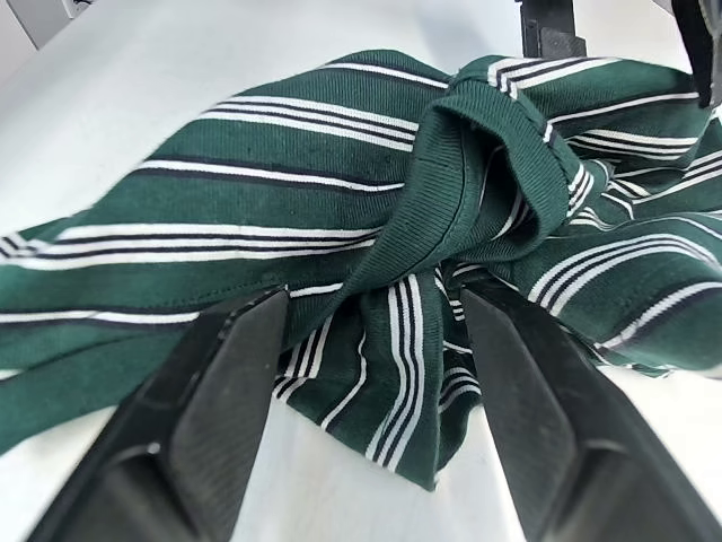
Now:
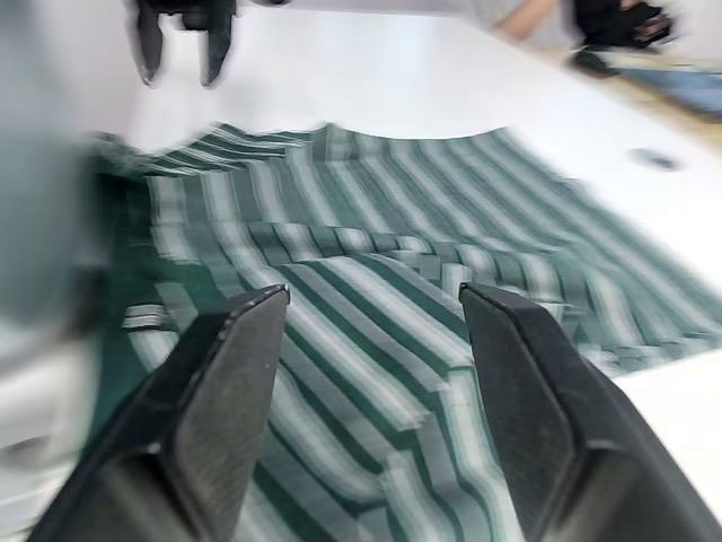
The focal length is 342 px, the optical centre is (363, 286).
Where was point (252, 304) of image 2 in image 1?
on the gripper
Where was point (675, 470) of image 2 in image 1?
on the gripper
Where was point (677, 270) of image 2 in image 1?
out of view
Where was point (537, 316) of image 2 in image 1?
on the gripper
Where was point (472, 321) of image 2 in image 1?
on the gripper
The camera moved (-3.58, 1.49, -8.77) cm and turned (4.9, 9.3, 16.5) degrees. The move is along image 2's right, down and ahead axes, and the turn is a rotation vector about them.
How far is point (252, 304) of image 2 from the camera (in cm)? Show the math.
Same point in image 1: it moves with the camera, so can't triangulate
Depth ≈ 7.9 cm
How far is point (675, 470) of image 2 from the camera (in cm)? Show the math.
Same point in image 1: it moves with the camera, so can't triangulate
Depth ≈ 5.0 cm
